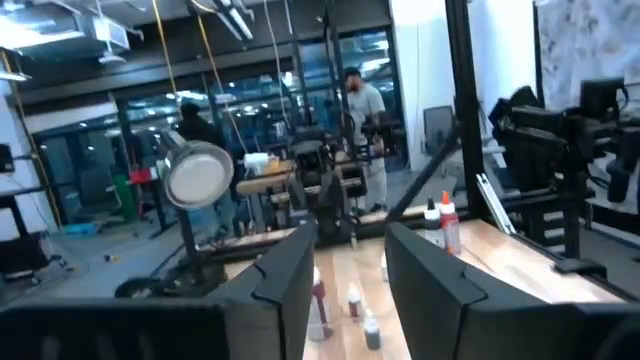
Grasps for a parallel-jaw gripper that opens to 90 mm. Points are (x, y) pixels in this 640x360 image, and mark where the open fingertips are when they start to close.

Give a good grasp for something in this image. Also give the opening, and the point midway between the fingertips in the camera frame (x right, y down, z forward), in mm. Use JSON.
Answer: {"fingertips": [[343, 309], [368, 305]], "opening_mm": 38, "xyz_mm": [50, 190, 495]}

